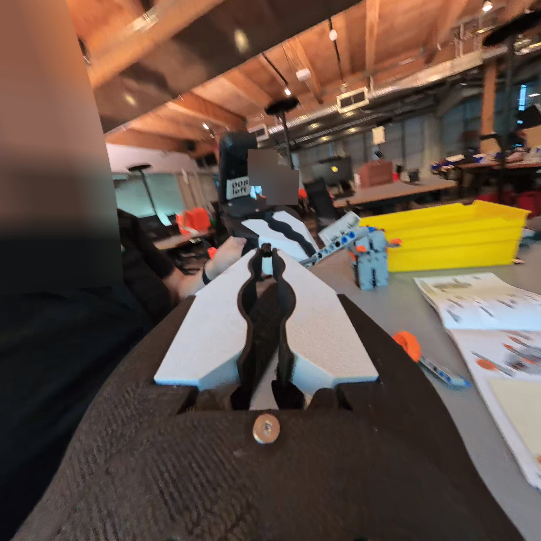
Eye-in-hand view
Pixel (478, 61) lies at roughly 4.62m from the camera.
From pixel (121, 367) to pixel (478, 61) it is 7.56m.
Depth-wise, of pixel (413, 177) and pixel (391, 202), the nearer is pixel (391, 202).
